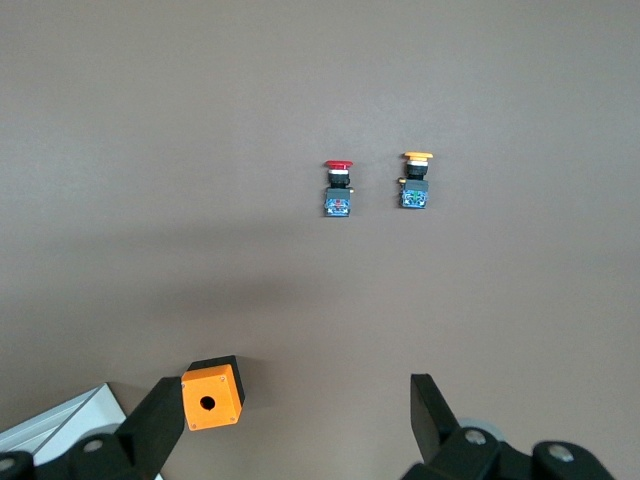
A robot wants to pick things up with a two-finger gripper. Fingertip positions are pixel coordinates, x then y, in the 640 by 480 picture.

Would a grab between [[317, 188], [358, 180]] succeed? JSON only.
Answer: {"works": true}

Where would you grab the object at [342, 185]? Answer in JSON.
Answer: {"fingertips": [[318, 188], [359, 189]]}

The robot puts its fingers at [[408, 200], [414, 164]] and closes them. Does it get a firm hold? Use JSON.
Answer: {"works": false, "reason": "too_narrow"}

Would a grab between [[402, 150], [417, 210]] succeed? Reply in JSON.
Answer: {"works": true}

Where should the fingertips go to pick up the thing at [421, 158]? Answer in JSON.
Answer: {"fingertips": [[391, 179], [431, 181]]}

